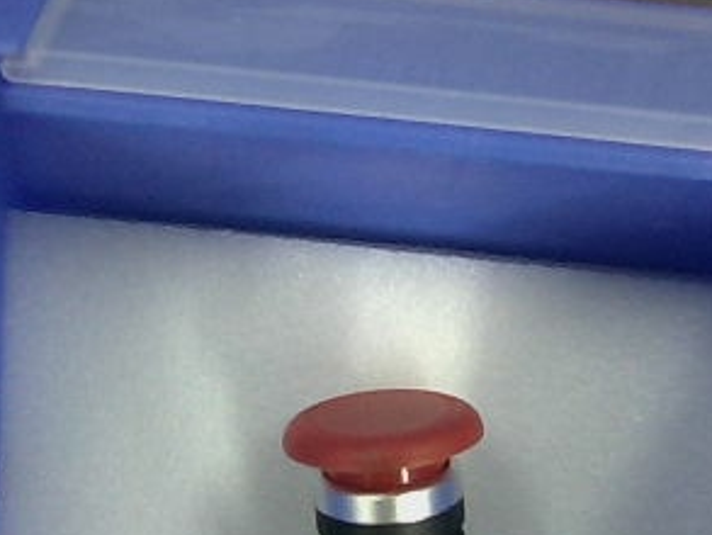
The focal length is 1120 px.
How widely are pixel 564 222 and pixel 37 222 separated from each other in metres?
0.106

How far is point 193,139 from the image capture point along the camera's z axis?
0.200 meters

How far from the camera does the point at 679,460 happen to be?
0.789 feet

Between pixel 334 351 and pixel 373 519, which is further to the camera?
pixel 334 351

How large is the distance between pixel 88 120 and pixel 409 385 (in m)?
0.087

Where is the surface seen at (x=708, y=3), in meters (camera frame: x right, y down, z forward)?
(0.080, -0.059, 0.261)

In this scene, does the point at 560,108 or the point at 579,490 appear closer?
the point at 560,108

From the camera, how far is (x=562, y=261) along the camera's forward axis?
23.8 centimetres

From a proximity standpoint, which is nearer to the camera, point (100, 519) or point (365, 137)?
point (365, 137)

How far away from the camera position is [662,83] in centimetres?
20.3

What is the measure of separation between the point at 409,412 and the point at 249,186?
0.053 m

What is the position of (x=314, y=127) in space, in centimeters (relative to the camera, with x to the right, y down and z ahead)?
(-0.7, -2.3, 19.3)

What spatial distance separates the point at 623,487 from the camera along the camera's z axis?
0.241 metres

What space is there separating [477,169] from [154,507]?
9.9 centimetres

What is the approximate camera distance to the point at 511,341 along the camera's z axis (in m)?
0.238

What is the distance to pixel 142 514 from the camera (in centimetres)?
23.4

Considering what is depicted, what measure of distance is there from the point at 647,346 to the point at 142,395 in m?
0.107

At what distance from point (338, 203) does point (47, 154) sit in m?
0.055

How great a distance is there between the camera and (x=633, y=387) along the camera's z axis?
23.9cm

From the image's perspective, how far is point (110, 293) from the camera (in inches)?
9.09

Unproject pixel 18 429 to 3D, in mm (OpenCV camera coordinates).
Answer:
(-70, 34, 231)
